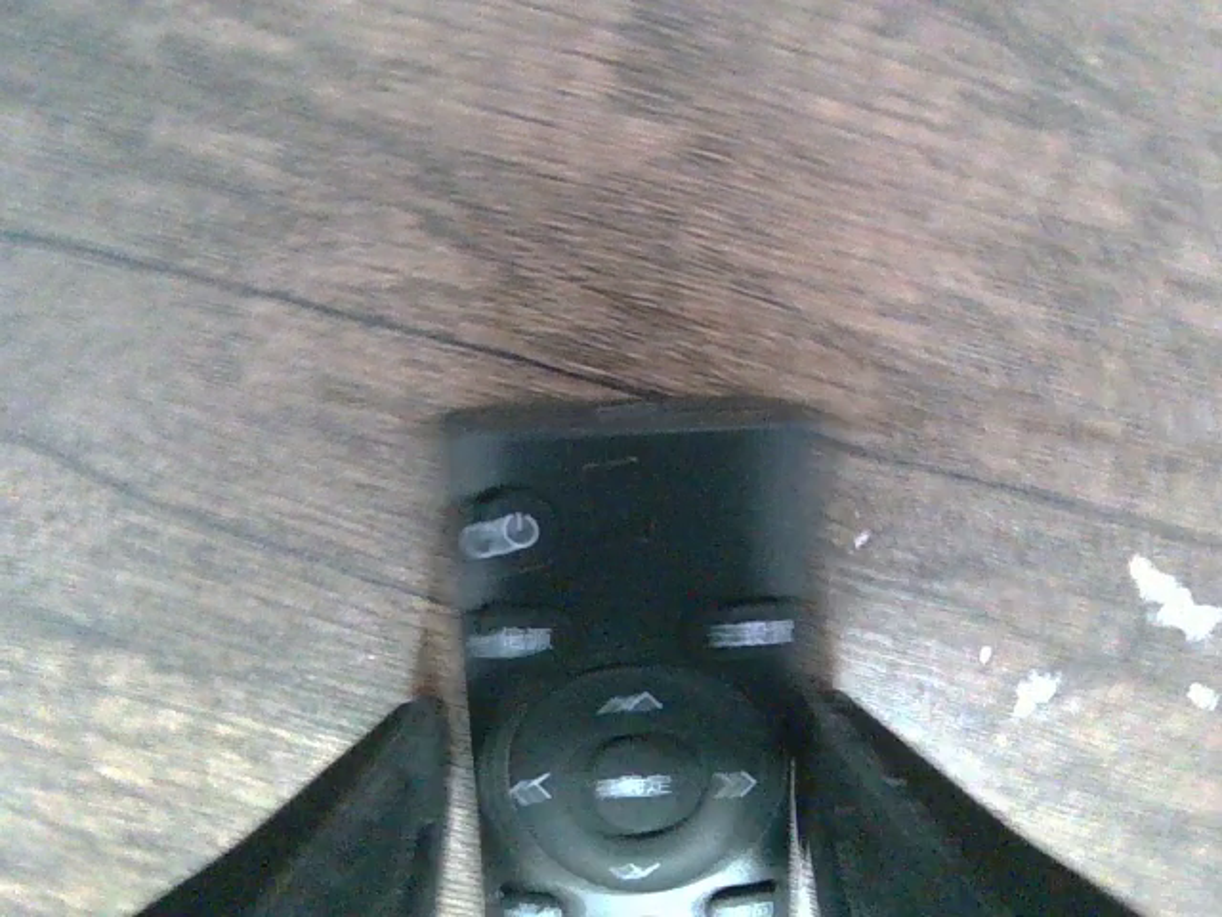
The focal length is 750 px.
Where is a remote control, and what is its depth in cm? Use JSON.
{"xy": [631, 543], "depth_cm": 7.3}
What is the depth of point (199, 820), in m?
0.101
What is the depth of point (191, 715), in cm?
9.5
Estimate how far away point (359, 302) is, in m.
0.079
